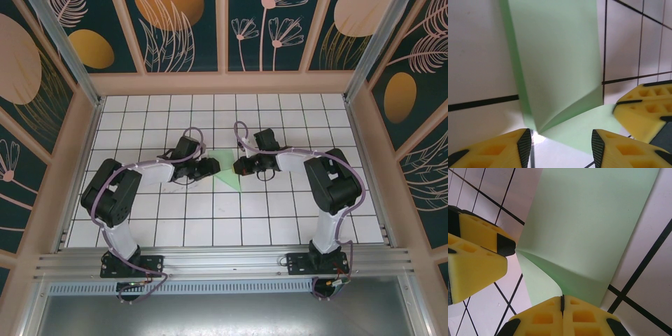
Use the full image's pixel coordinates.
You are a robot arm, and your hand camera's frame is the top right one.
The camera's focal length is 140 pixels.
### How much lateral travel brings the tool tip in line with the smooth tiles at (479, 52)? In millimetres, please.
left 50 mm

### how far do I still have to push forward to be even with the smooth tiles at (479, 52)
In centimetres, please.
1.5 cm

